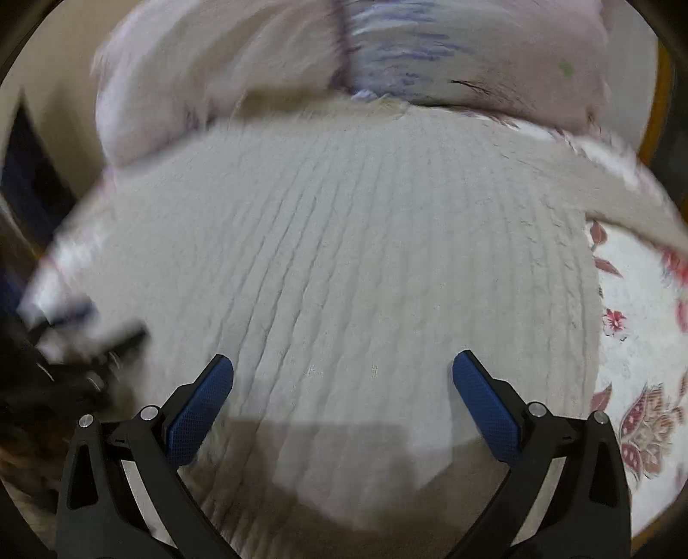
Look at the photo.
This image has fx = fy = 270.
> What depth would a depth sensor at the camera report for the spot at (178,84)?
Roughly 24.5cm from the viewpoint.
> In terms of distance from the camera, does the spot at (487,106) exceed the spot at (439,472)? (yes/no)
yes
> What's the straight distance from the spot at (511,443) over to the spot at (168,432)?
It's about 11.1cm.
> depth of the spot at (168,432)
6.1cm or so.
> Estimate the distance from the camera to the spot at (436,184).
Around 21.3cm.
